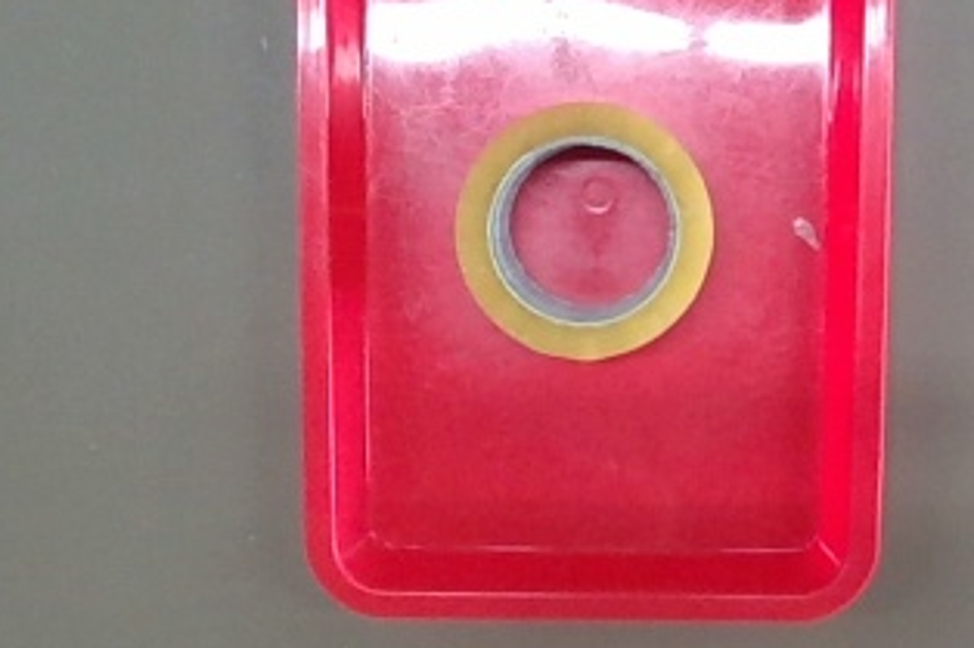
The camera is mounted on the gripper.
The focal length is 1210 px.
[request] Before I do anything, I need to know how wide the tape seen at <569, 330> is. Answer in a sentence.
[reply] A gripper closing on the tape seen at <569, 330> needs an opening of about 11.0 cm.
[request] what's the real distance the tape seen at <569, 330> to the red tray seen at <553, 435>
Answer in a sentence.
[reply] The segment joining the tape seen at <569, 330> and the red tray seen at <553, 435> has a length of 7.5 cm.
